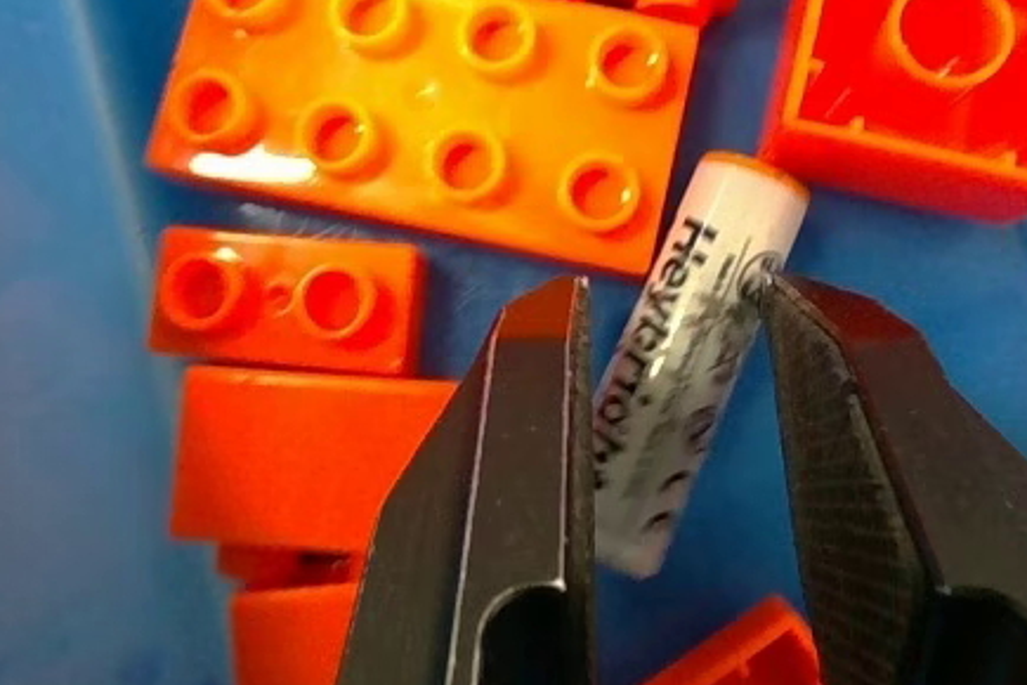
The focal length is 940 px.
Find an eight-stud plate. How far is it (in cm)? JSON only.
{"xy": [426, 102], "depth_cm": 11.1}
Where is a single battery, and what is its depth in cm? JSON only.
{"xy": [692, 364], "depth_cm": 10.4}
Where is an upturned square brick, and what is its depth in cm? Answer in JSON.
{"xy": [947, 31], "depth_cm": 10.8}
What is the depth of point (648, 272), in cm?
11.0
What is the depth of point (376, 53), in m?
0.11
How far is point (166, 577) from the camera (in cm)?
11.0
